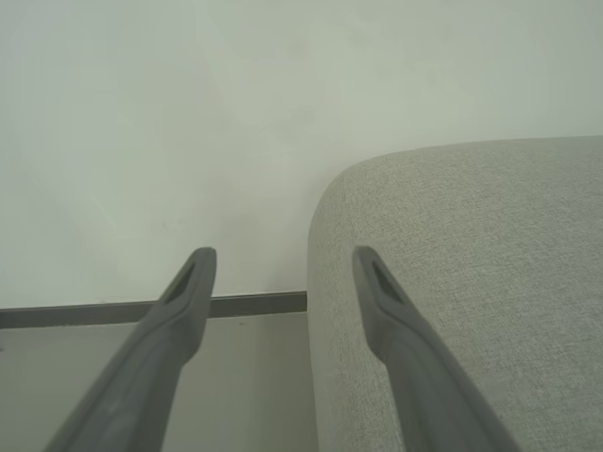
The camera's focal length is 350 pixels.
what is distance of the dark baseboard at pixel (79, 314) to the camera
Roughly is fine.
0.64 m
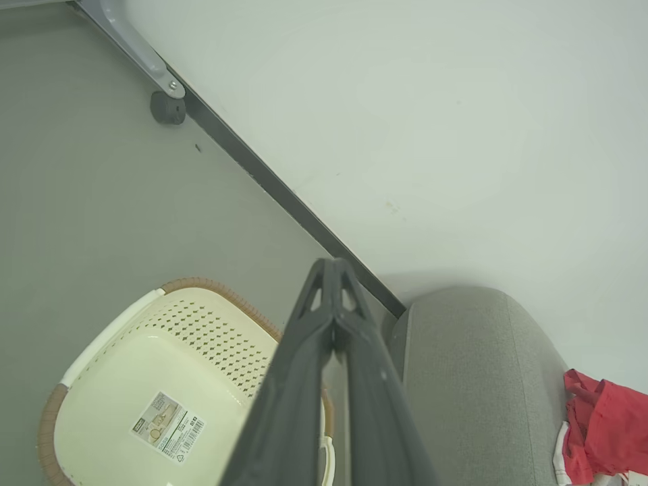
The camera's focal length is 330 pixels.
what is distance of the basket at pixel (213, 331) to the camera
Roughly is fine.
0.46 m
